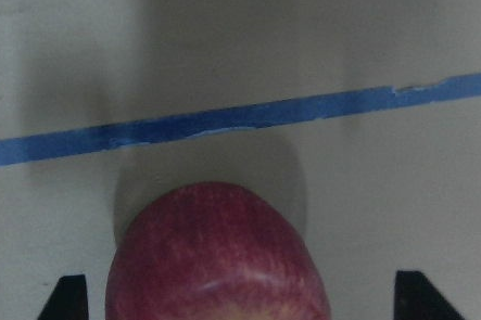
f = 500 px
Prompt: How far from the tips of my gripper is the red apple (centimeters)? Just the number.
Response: 1.9

